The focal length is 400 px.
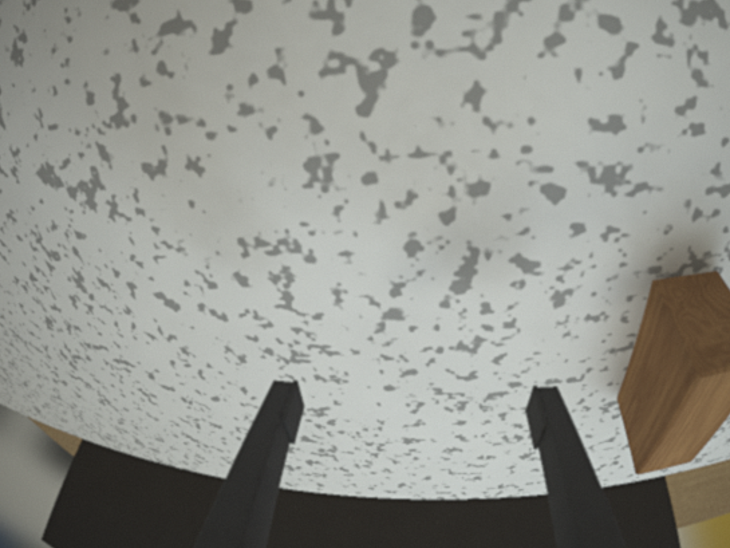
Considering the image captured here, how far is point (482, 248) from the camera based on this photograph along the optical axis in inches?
5.28

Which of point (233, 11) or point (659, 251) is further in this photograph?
point (659, 251)

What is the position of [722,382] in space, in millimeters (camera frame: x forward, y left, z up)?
(93, -120, -39)

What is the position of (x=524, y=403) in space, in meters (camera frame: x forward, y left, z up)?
(0.194, -0.084, -0.071)

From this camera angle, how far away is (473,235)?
13.1 centimetres

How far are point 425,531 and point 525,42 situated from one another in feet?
2.127

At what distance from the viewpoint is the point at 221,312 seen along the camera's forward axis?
7.10 inches

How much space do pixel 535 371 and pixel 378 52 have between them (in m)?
0.154

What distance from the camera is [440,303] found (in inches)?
6.08

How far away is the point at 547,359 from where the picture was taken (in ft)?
0.551

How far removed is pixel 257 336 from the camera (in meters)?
0.188

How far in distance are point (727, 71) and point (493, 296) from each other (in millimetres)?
119

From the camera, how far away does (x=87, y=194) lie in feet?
0.483

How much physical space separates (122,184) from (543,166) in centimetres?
15.7

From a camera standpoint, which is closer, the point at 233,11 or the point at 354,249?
the point at 233,11

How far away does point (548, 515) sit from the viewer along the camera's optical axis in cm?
50.1
